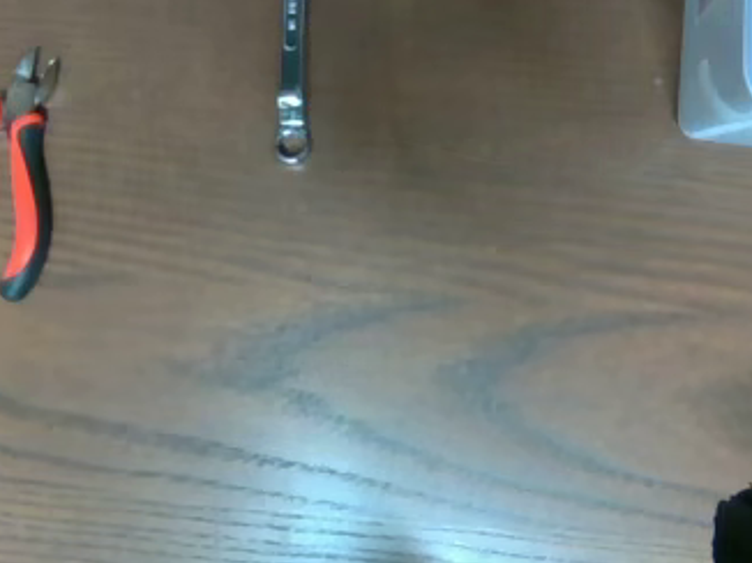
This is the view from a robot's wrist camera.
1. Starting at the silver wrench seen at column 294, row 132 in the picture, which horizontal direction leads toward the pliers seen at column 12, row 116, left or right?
left
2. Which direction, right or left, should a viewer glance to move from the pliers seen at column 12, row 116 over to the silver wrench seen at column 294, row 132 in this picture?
right
